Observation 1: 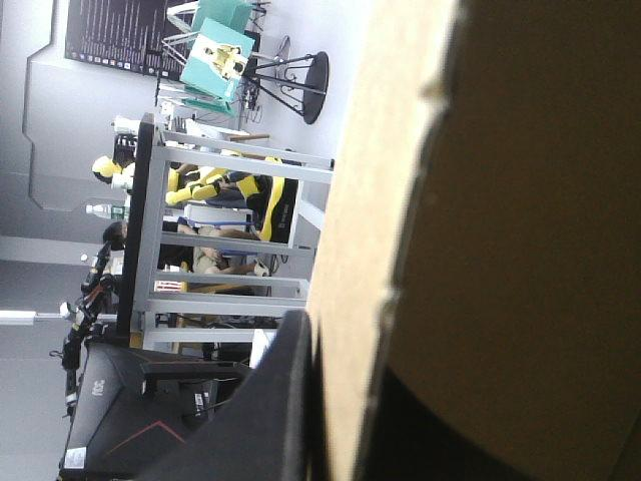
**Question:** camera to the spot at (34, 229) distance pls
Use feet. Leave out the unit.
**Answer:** 17.1

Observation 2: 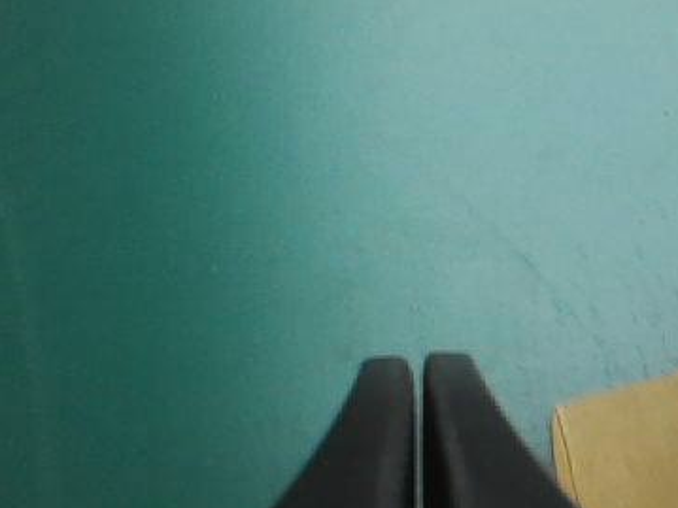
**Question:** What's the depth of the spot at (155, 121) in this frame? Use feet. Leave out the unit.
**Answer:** 1.5

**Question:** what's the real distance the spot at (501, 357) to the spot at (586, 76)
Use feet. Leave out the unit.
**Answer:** 0.5

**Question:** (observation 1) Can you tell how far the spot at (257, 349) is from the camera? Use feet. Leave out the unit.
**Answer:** 5.7

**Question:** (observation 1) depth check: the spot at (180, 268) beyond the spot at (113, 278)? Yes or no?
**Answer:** yes

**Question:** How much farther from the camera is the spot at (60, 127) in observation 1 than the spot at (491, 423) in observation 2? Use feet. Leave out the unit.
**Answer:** 16.0

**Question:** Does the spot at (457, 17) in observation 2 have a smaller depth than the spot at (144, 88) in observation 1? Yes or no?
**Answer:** yes

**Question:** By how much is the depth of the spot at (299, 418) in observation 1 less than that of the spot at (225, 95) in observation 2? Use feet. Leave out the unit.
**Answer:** 1.2

